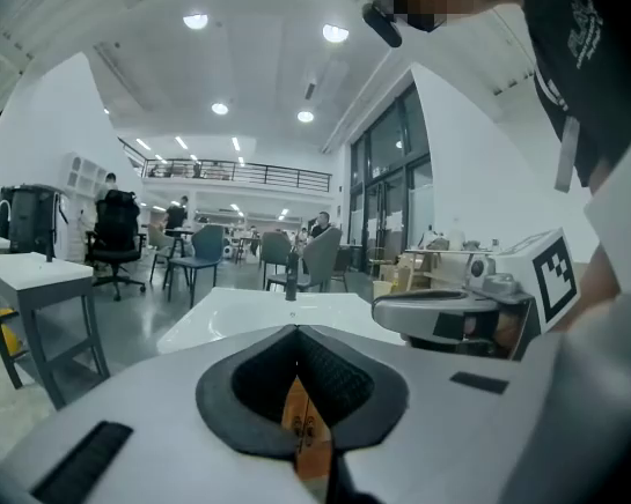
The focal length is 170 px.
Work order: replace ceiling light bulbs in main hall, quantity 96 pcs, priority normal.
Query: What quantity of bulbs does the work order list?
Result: 96 pcs
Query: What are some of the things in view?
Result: Chairs, tables, ceiling lights, a railed balcony, tall windows, a few people and a gripper are in view.
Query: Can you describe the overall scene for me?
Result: This is a wide, distorted view of a large indoor space with white walls and a high ceiling. A gripper fills the foreground, with a white surface just beyond it and chairs and people further back. An upper level with a dark railing runs across the far end.
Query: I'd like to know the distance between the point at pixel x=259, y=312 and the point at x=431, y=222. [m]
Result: approx. 3.47 m
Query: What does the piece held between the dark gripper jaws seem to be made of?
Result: It looks like it is made of wood, judging by its brown colour.
